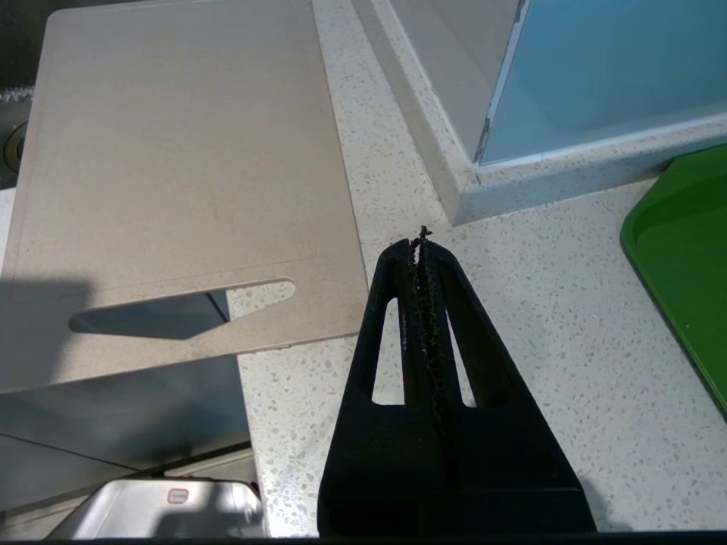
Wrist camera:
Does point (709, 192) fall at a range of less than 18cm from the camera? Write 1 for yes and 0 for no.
0
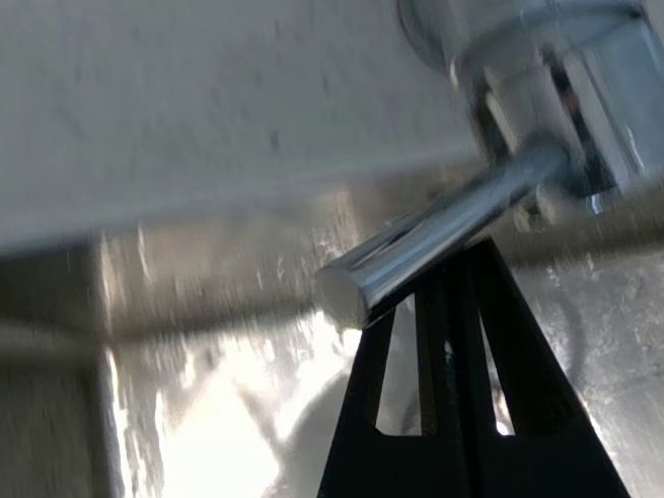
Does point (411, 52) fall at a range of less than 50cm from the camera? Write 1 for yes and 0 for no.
1
